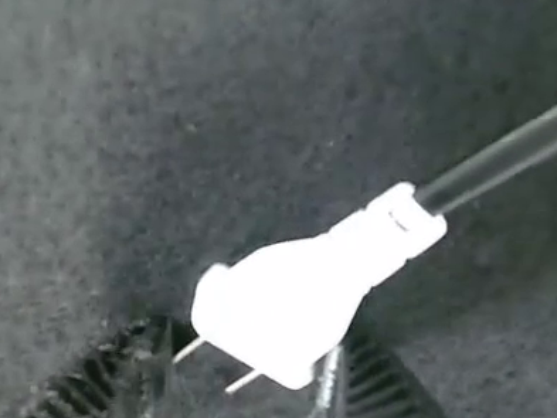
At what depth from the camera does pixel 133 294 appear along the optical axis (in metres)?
0.099

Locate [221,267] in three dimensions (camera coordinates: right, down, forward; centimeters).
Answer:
(-0.9, 0.9, 9.7)

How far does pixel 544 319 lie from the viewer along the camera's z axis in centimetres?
11.1

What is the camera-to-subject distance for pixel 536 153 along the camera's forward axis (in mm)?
93

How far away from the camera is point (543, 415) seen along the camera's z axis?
12.4 centimetres

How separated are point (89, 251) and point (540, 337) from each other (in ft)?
0.249

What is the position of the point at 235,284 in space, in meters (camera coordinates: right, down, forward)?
(-0.006, 0.011, 0.097)

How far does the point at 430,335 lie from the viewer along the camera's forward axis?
11.0cm

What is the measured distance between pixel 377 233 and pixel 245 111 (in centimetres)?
2.7

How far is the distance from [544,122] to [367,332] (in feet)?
0.135

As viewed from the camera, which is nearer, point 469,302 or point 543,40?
point 543,40

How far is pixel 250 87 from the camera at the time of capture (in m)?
0.083

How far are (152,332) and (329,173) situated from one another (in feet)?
0.125

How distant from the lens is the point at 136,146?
0.086m

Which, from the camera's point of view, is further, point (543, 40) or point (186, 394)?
point (186, 394)

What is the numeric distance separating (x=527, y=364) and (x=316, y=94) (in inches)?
2.55

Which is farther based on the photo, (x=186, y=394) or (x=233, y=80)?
(x=186, y=394)

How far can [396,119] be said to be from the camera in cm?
8.8

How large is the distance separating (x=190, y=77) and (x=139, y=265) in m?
0.031

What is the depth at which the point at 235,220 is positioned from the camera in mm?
94

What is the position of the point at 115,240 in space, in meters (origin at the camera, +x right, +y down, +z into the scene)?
(-0.024, 0.005, 0.093)
